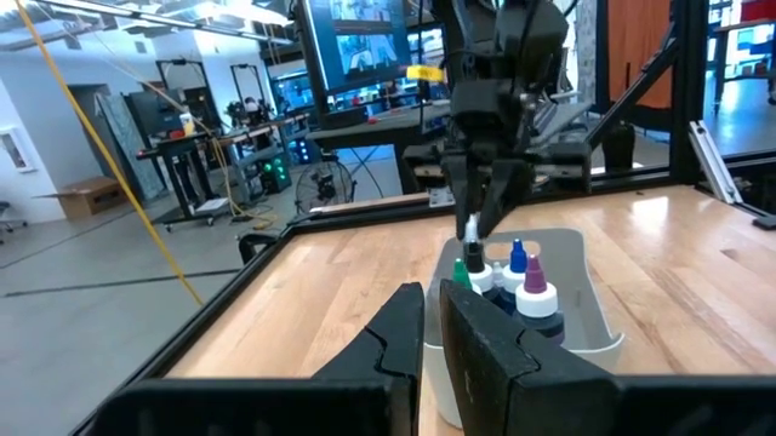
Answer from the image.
> How far left/right must the TCP travel to sit in line with the tray @ (572,276)?
176 mm to the right.
> Looking down the gripper's axis, how far ahead of the tips is the tray @ (572,276)?
About 262 mm.
